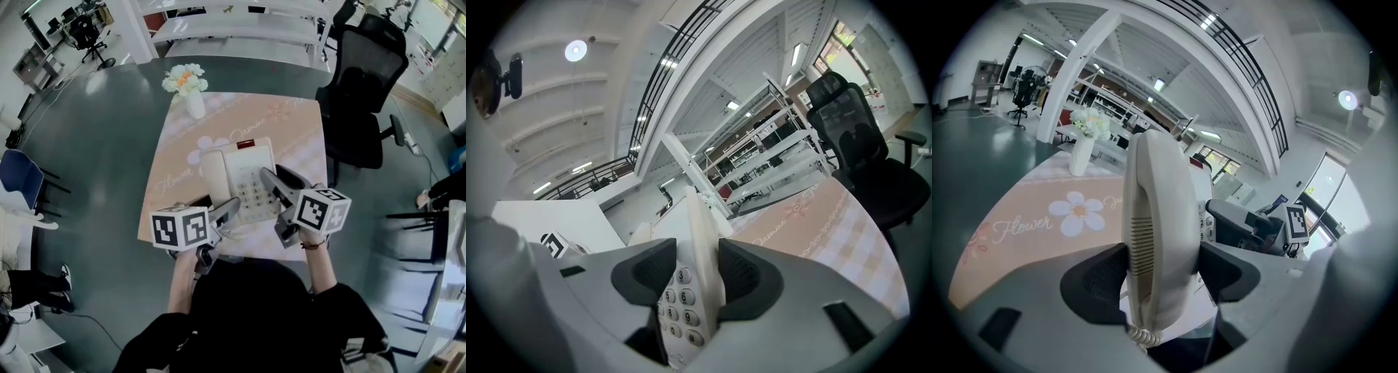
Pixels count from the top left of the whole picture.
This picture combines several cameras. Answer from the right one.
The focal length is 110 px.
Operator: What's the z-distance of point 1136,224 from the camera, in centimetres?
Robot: 8.9 centimetres
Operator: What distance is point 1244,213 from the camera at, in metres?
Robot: 0.126 metres
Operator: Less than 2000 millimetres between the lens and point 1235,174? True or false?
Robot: false
